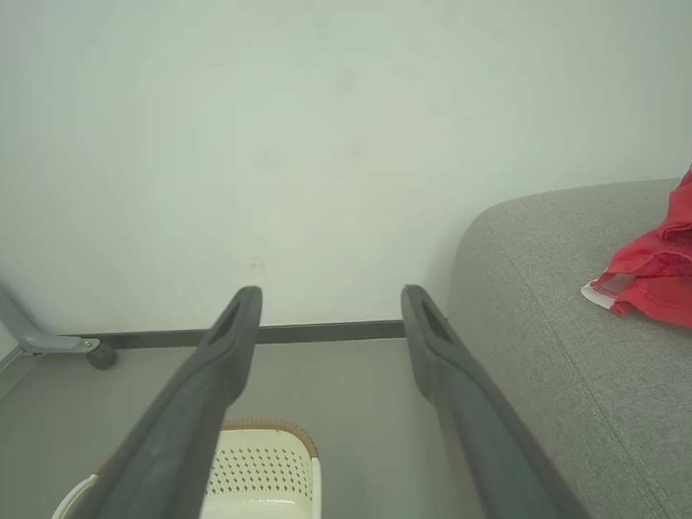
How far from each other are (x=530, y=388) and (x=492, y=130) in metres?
0.391

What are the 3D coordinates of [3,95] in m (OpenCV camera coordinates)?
(-0.567, -0.273, 0.569)

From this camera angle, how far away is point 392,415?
60.1cm

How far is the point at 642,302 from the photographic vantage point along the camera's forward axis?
0.252 metres

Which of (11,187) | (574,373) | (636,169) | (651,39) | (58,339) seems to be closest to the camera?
(574,373)

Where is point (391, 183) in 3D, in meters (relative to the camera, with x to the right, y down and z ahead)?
(0.074, -0.125, 0.590)

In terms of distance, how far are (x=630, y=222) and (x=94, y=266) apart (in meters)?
0.910

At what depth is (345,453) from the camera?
1.811ft

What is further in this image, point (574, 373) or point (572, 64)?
point (572, 64)

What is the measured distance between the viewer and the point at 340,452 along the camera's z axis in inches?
21.85

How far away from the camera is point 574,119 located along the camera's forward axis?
51.2cm

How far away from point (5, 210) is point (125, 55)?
17.13 inches

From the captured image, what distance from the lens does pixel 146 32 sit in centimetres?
51.1

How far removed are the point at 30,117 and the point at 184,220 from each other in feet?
0.968

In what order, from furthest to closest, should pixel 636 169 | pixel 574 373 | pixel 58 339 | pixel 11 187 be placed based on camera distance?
pixel 58 339 → pixel 11 187 → pixel 636 169 → pixel 574 373

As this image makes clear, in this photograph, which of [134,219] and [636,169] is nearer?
[636,169]

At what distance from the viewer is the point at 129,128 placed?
1.911 ft

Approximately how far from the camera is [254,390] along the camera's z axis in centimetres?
68.5

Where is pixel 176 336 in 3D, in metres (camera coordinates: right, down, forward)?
(-0.400, 0.183, 0.812)

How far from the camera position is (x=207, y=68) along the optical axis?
1.737 ft

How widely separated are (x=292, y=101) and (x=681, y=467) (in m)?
0.573

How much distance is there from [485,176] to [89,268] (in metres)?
0.800

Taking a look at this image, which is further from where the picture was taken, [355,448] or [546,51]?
[355,448]
